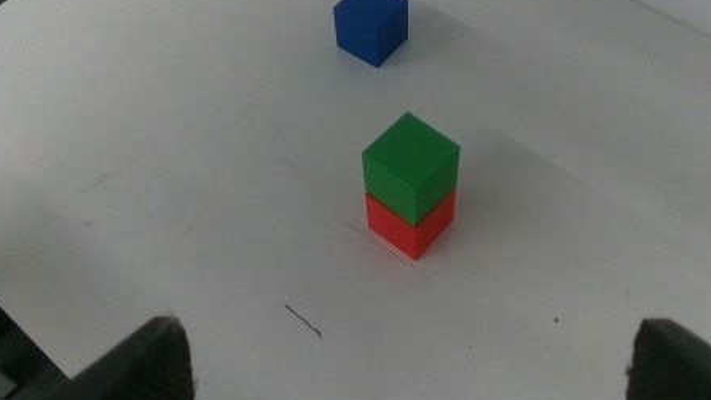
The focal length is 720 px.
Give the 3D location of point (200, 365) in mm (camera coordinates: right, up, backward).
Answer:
(-111, -119, -527)

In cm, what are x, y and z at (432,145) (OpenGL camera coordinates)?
(5.3, 3.7, -48.9)

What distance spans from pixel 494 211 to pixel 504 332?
10.2 centimetres

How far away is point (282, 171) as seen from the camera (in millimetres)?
610

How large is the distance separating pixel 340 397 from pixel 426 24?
0.36m

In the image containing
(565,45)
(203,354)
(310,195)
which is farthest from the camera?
(565,45)

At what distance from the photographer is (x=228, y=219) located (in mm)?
590

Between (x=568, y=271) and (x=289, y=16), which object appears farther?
(x=289, y=16)

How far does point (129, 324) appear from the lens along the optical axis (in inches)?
21.57

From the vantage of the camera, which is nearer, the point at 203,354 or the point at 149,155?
the point at 203,354

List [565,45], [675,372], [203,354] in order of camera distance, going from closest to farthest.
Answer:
1. [675,372]
2. [203,354]
3. [565,45]

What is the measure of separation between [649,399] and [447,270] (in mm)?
445

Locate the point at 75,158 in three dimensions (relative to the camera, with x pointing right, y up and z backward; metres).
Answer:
(-0.241, 0.036, -0.629)

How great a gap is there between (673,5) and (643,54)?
84 millimetres

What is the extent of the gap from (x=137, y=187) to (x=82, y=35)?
0.637 feet

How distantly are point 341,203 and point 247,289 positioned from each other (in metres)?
0.10

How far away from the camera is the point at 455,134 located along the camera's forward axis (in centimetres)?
61.8

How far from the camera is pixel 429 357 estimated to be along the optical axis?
0.52m

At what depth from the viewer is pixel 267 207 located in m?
0.59

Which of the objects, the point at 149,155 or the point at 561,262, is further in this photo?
the point at 149,155

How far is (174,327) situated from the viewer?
0.369 feet

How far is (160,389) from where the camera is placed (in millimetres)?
103

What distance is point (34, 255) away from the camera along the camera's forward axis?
1.913 ft
